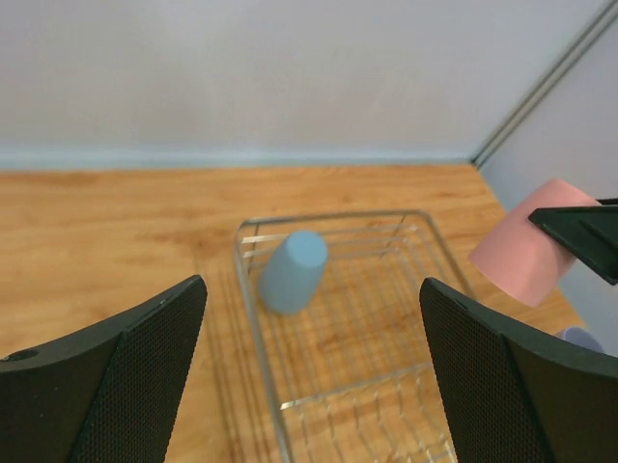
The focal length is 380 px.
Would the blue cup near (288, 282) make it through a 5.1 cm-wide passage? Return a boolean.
false
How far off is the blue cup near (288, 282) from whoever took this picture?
approx. 45.8 cm
